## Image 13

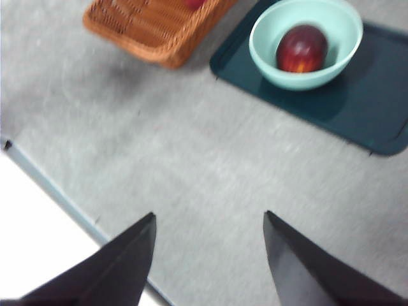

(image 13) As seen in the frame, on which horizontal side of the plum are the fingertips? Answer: left
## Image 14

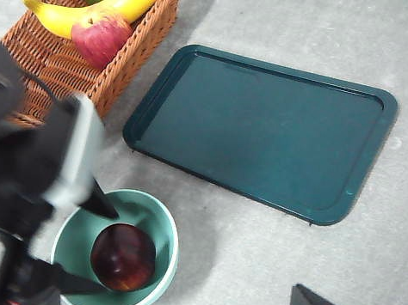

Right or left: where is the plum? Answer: left
